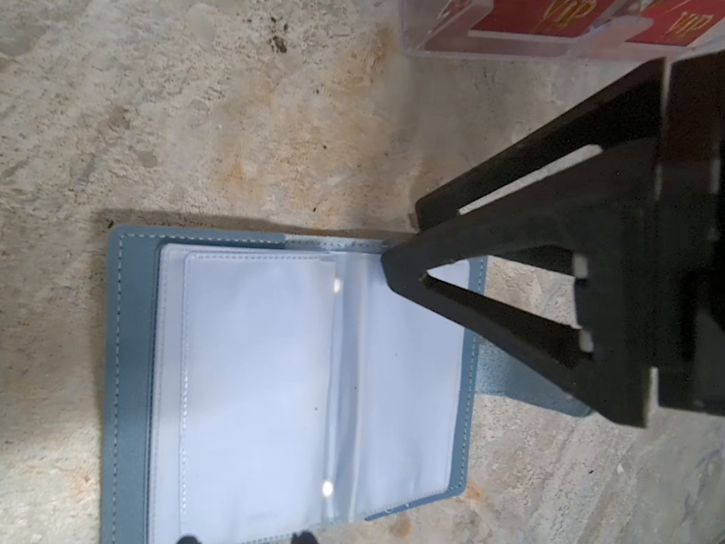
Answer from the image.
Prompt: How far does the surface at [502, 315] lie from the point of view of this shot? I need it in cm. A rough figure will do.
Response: 16

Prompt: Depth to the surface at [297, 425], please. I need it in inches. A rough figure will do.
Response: 6

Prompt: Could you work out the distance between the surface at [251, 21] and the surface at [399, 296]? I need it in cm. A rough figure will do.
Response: 11

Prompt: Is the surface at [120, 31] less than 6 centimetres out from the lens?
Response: no

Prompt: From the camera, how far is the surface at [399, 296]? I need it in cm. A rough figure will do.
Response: 19

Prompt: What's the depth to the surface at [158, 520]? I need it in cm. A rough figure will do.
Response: 13

